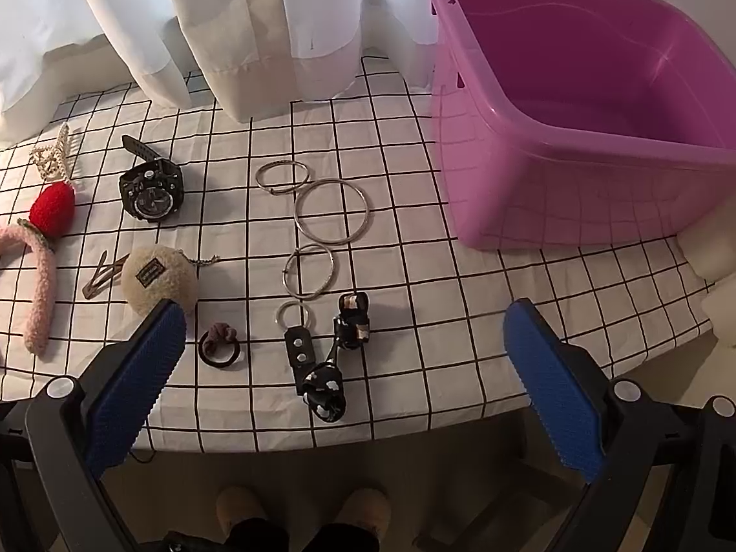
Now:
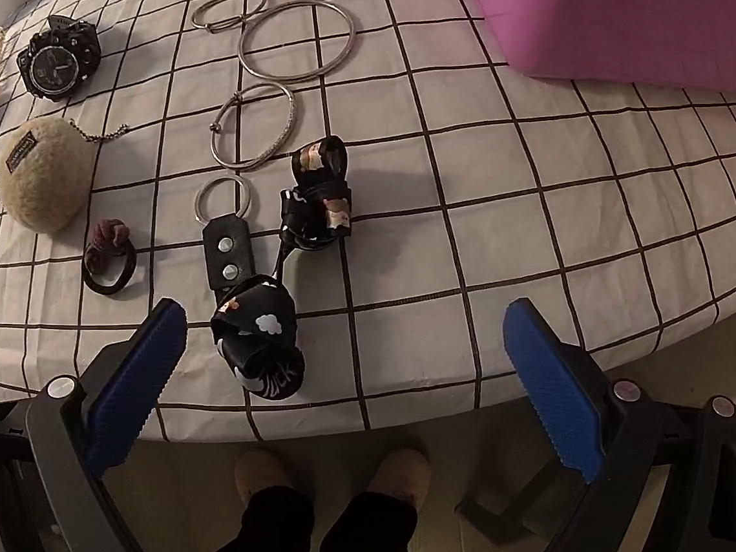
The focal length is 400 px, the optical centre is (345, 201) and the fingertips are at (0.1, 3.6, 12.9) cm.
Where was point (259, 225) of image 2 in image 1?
[315, 332]
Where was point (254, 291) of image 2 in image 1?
[324, 369]
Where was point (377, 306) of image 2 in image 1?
[379, 376]
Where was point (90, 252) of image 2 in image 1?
[208, 342]
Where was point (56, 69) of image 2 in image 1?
[154, 201]
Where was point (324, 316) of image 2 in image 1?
[352, 381]
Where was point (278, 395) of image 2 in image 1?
[332, 420]
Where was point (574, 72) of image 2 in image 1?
[499, 244]
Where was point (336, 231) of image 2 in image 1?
[361, 340]
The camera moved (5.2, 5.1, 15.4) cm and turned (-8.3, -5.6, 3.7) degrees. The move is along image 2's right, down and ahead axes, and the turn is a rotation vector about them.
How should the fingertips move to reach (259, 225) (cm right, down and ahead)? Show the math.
Same point in image 1: (315, 332)
Lens distortion: small
Without the rotation = (315, 332) rotated by (8.3, 5.6, -3.7) degrees = (361, 271)
Shift in x = 361 − 259 = 102 px
Pixels from centre = 361 − 345 = 16 px
Depth = (focal length × move right − pixels from centre × move ahead) ÷ shift = (400 × 5.2 − 16 × 15.4) ÷ 102 = (2080 − 246.4) ÷ 102 = 1833.6 ÷ 102 = 18.0 cm
Right of the camera ≈ -4.0 cm
Down from the camera ≈ 1.1 cm
Offset = (right, down, depth) − fingertips = (-4.0, 1.1, 18.0) − (0.1, 3.6, 12.9) = (-4.1, -2.5, 5.1) cm
Between the fingers? no
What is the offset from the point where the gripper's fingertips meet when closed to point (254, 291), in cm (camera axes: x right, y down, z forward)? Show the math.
Same point in image 1: (324, 369)
Lens distortion: small
Without the rotation = (324, 369) rotated by (8.3, 5.6, -3.7) degrees = (372, 304)
Shift in x = 372 − 254 = 118 px
Pixels from centre = 372 − 345 = 27 px
Depth = (focal length × move right − pixels from centre × move ahead) ÷ shift = (400 × 5.2 − 27 × 15.4) ÷ 118 = (2080 − 415.8) ÷ 118 = 1664.2 ÷ 118 = 14.1 cm
Right of the camera ≈ -3.3 cm
Down from the camera ≈ 3.3 cm
Offset = (right, down, depth) − fingertips = (-3.3, 3.3, 14.1) − (0.1, 3.6, 12.9) = (-3.4, -0.3, 1.2) cm
Between the fingers? maybe
